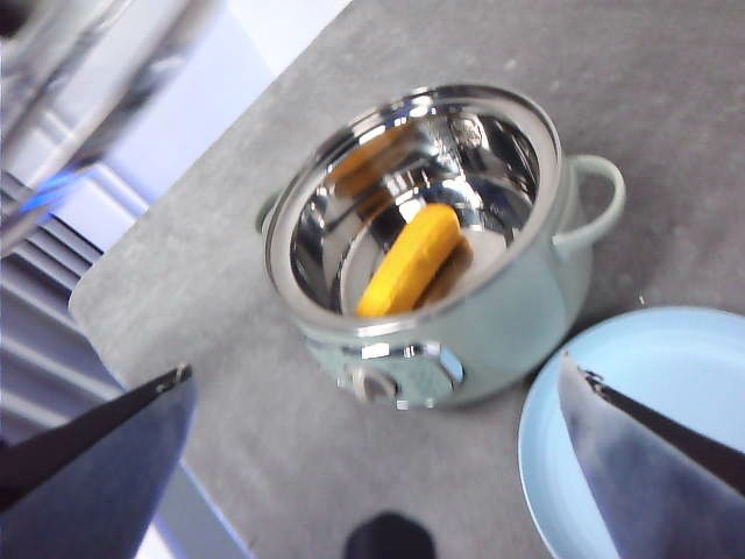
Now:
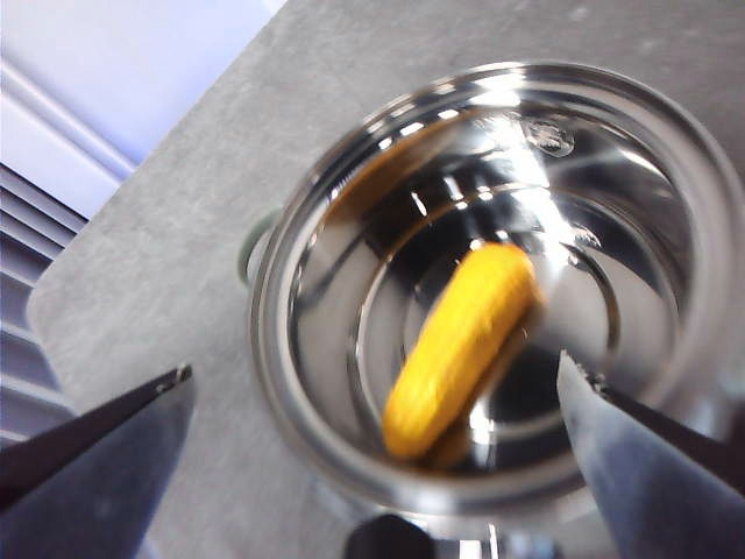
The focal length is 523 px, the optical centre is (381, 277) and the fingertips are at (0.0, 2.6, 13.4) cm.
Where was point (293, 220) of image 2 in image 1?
[300, 186]
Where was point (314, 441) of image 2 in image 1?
[310, 309]
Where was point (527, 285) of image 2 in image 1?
[454, 230]
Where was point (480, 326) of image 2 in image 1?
[420, 253]
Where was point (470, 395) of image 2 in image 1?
[416, 304]
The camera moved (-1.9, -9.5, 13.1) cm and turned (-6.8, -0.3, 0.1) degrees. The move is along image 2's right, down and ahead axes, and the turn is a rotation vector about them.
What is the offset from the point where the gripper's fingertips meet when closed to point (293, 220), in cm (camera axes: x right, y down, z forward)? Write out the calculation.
Same point in image 1: (300, 186)
Lens distortion: small
With the camera's turn undone = (300, 186) rotated by (6.8, 0.3, -0.1) degrees = (300, 121)
Parallax in y = 121 - 220 = -99 px
Pixels from centre = 121 - 277 = -156 px
Depth = (focal length * move down - pixels from centre * move ahead) / parallax = (523 * (-9.5) - (-156) * 13.1) / (-99) = (-4968.5 - (-2043.6)) / (-99) = -2924.9 / (-99) = 29.5 cm
Right of the camera = (x - centre x) * depth / focal length = (293 - 381) * 29.5 / 523 = -5.0 cm
Down from the camera = (y - centre y) * depth / focal length = (220 - 277) * 29.5 / 523 = -3.2 cm
From the fingertips = (right, down, depth) - fingertips = (-5.0, -3.2, 29.5) - (0.0, 2.6, 13.4) = (-5.0, -5.8, 16.1) cm
If I closed now, would that point be between the fingertips? no
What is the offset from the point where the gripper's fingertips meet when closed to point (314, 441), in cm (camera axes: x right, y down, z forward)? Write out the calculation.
Same point in image 1: (310, 309)
Lens distortion: small
With the camera's turn undone = (310, 309) rotated by (6.8, 0.3, -0.1) degrees = (313, 247)
Parallax in y = 247 - 441 = -194 px
Pixels from centre = 247 - 277 = -30 px
Depth = (focal length * move down - pixels from centre * move ahead) / parallax = (523 * (-9.5) - (-30) * 13.1) / (-194) = (-4968.5 - (-393)) / (-194) = -4575.5 / (-194) = 23.6 cm
Right of the camera = (x - centre x) * depth / focal length = (314 - 381) * 23.6 / 523 = -3.0 cm
Down from the camera = (y - centre y) * depth / focal length = (441 - 277) * 23.6 / 523 = 7.4 cm
From the fingertips = (right, down, depth) - fingertips = (-3.0, 7.4, 23.6) - (0.0, 2.6, 13.4) = (-3.0, 4.8, 10.2) cm
If I closed now, would that point be between the fingertips? no
